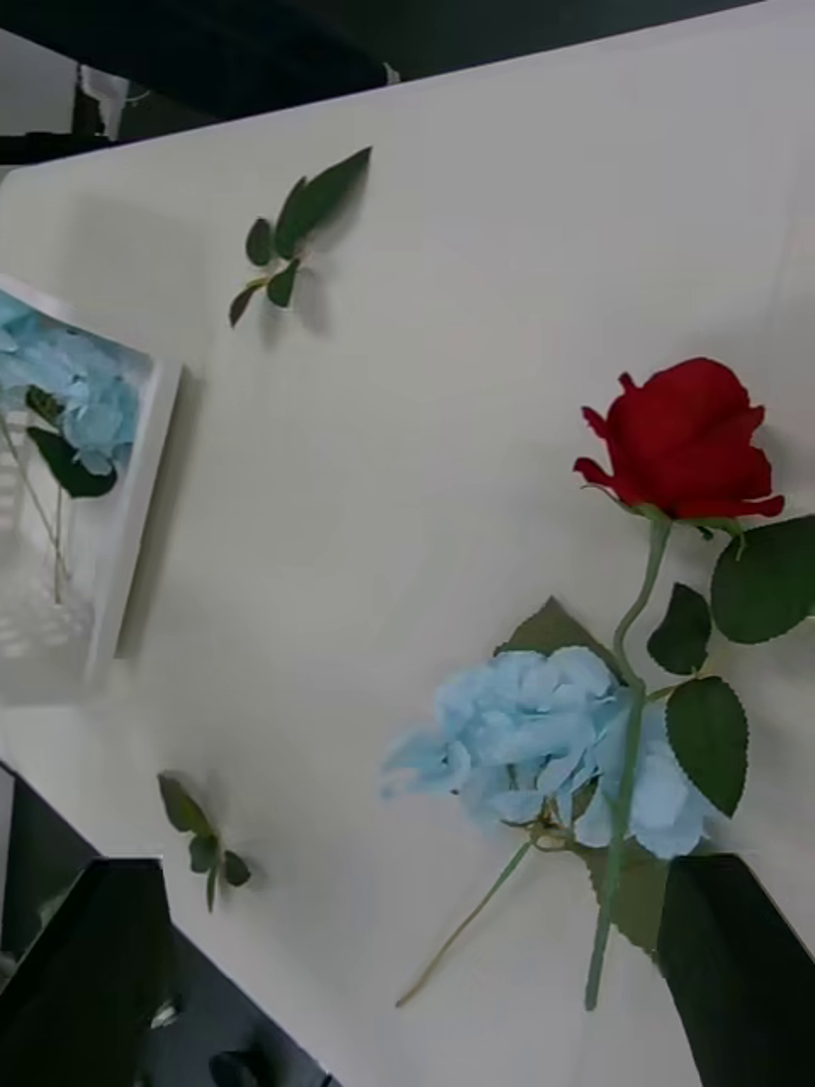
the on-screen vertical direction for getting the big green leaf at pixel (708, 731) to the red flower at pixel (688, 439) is up
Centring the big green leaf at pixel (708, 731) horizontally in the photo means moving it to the left.
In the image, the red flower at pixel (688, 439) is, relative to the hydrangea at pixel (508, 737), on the right.
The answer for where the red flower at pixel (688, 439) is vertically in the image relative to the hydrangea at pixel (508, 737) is up.
